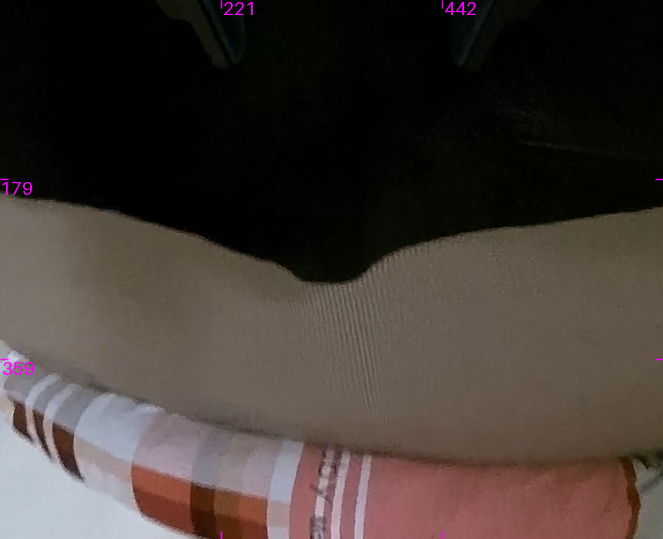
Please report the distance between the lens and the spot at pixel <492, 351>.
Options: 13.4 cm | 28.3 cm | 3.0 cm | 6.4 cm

28.3 cm

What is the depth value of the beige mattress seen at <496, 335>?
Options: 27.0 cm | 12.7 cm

27.0 cm

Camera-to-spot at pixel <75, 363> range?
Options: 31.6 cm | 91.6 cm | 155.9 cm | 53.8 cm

53.8 cm

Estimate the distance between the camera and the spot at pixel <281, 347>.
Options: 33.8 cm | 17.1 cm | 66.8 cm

33.8 cm

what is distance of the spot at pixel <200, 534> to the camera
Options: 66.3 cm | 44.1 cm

44.1 cm

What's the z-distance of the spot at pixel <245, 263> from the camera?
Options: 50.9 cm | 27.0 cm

27.0 cm

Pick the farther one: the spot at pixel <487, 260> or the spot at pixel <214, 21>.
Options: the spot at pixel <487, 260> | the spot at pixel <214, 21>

the spot at pixel <487, 260>

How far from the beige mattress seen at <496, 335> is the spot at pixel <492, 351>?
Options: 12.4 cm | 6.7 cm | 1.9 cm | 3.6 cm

1.9 cm

